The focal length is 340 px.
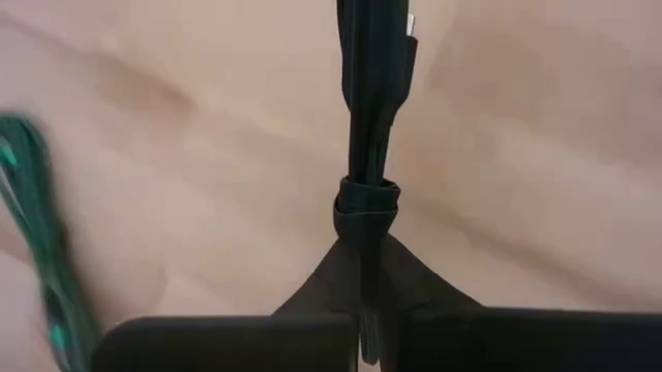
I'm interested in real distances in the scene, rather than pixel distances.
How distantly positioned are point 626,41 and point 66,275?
0.981ft

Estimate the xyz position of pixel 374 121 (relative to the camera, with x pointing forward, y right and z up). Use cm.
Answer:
(8.6, 1.2, 1.7)

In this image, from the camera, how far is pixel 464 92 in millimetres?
145

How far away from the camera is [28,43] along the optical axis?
0.654 feet

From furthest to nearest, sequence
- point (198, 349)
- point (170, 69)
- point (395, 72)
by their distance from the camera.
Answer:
point (170, 69) > point (395, 72) > point (198, 349)

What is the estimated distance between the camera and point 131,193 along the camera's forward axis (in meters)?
0.190

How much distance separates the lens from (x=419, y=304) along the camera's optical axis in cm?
6.1

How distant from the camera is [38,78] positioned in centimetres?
20.0

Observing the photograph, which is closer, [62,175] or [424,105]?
[424,105]

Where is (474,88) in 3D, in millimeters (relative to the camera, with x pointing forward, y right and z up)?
(144, 63, 43)

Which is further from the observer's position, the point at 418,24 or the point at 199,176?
the point at 199,176

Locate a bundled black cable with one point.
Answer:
(364, 123)

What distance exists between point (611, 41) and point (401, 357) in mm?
149

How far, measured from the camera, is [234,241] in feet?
0.581

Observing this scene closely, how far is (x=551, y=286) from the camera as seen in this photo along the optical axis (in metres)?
0.143

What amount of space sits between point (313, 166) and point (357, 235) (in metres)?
0.075

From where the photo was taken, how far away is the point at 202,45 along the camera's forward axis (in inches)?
6.81

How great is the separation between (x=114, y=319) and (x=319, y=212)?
14.6cm
